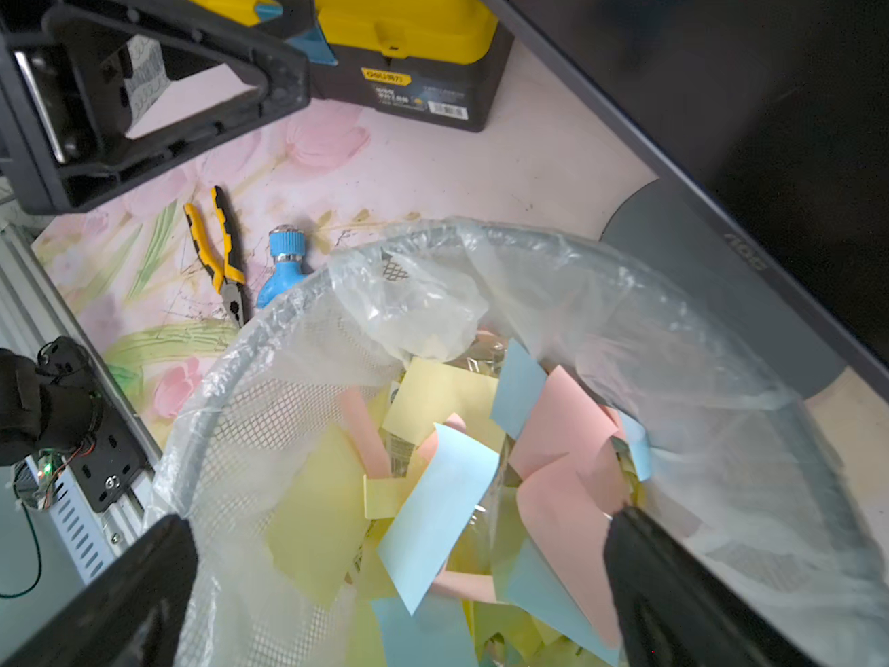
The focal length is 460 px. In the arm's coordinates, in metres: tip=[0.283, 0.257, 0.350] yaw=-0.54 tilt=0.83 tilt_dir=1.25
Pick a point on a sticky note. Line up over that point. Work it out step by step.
Sticky note: at (430, 522)
Spot straight below the gripper: (460, 483)
Gap right in the picture ≈ -0.015 m
Gap up in the picture ≈ -0.017 m
Picture right, in the arm's axes = (cos(yaw), sin(yaw)) = (cos(-0.54), sin(-0.54)) = (0.858, -0.514)
Picture up, in the arm's axes = (-sin(yaw), cos(yaw)) = (0.514, 0.858)
Move = gap right × picture right + gap up × picture up = -0.015 × (0.858, -0.514) + (-0.017) × (0.514, 0.858) = (-0.022, -0.007) m
Goal = tip + move = (0.283, 0.257) + (-0.022, -0.007) = (0.261, 0.250) m
Distance to move = √((-0.022)² + (-0.007)²) = 0.023 m
Lined up before the move (within 0.02 m)? 0.023 ≥ 0.02, so no
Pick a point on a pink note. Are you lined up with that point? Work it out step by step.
Pink note: at (566, 525)
Spot straight below the gripper: (460, 483)
Gap right in the picture ≈ 0.053 m
Gap up in the picture ≈ -0.020 m
Picture right, in the arm's axes = (cos(yaw), sin(yaw)) = (cos(-0.54), sin(-0.54)) = (0.858, -0.514)
Picture up, in the arm's axes = (-sin(yaw), cos(yaw)) = (0.514, 0.858)
Move = gap right × picture right + gap up × picture up = 0.053 × (0.858, -0.514) + (-0.020) × (0.514, 0.858) = (0.035, -0.044) m
Goal = tip + move = (0.283, 0.257) + (0.035, -0.044) = (0.318, 0.213) m
Distance to move = √(0.035² + (-0.044)²) = 0.056 m
Lined up (within 0.02 m)? 0.056 ≥ 0.02, so no
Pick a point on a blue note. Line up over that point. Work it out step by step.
Blue note: at (430, 652)
Spot straight below the gripper: (460, 483)
Gap right in the picture ≈ -0.015 m
Gap up in the picture ≈ -0.068 m
Picture right, in the arm's axes = (cos(yaw), sin(yaw)) = (cos(-0.54), sin(-0.54)) = (0.858, -0.514)
Picture up, in the arm's axes = (-sin(yaw), cos(yaw)) = (0.514, 0.858)
Move = gap right × picture right + gap up × picture up = -0.015 × (0.858, -0.514) + (-0.068) × (0.514, 0.858) = (-0.048, -0.051) m
Goal = tip + move = (0.283, 0.257) + (-0.048, -0.051) = (0.235, 0.206) m
Distance to move = √((-0.048)² + (-0.051)²) = 0.070 m
Lined up before the move (within 0.02 m)? 0.070 ≥ 0.02, so no
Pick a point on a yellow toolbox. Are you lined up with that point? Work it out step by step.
Yellow toolbox: at (407, 49)
Spot straight below the gripper: (460, 483)
Gap right in the picture ≈ -0.038 m
Gap up in the picture ≈ 0.312 m
Picture right, in the arm's axes = (cos(yaw), sin(yaw)) = (cos(-0.54), sin(-0.54)) = (0.858, -0.514)
Picture up, in the arm's axes = (-sin(yaw), cos(yaw)) = (0.514, 0.858)
Move = gap right × picture right + gap up × picture up = -0.038 × (0.858, -0.514) + 0.312 × (0.514, 0.858) = (0.128, 0.287) m
Goal = tip + move = (0.283, 0.257) + (0.128, 0.287) = (0.411, 0.544) m
Distance to move = √(0.128² + 0.287²) = 0.314 m
Lined up (within 0.02 m)? 0.314 ≥ 0.02, so no
